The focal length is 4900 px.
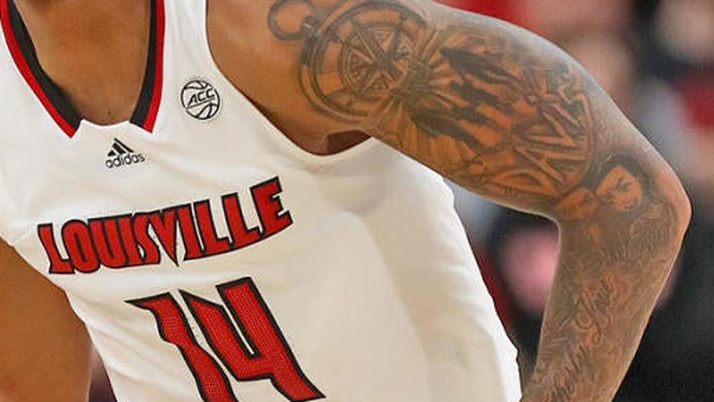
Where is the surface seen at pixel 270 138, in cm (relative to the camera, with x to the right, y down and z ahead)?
(-13, -9, 731)

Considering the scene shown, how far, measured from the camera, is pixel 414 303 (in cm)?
765

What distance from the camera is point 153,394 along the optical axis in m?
7.87

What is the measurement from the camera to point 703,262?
14900 mm

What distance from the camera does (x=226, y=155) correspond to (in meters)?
7.34

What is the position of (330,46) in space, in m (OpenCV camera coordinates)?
(-0.04, -0.22, 6.94)

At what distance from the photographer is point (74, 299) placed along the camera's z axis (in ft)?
25.8

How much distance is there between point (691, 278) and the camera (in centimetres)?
1490

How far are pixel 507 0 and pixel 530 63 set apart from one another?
10.2 meters

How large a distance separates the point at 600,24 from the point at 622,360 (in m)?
9.04

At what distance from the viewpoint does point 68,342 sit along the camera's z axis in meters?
8.31

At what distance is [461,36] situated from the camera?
6946 mm

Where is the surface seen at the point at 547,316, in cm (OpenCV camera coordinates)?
(27, 16, 701)

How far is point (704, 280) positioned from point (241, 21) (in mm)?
7797

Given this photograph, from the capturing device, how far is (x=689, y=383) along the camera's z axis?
14.7 metres

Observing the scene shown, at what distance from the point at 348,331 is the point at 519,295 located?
7017 mm

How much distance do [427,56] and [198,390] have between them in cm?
104

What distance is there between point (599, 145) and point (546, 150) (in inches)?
3.2
